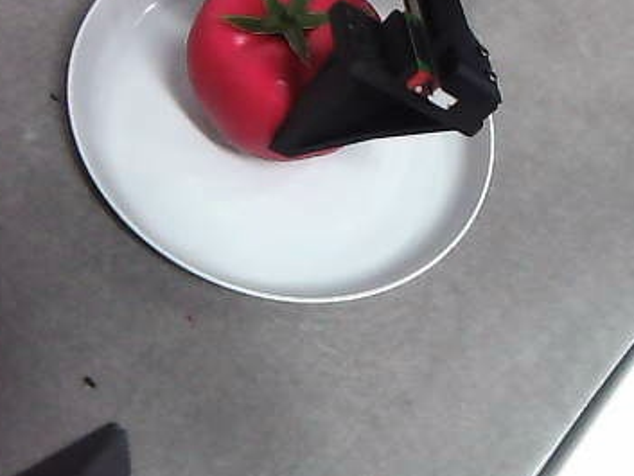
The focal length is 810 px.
**Question:** What's the distance from my viewpoint to the plate at <243, 234>? I need it in m.
**Answer:** 0.349 metres.

**Question:** What distance separates the spot at <35, 426> from the camera? I need it in m.
**Answer:** 0.306 metres.

**Question:** From this vantage point, how far off is the spot at <54, 65>? I need it in m.
**Answer:** 0.364 metres.

**Question:** Which sits closer to the camera, the spot at <460, 198> or the spot at <52, 421>, in this frame?
**Answer:** The spot at <52, 421>.

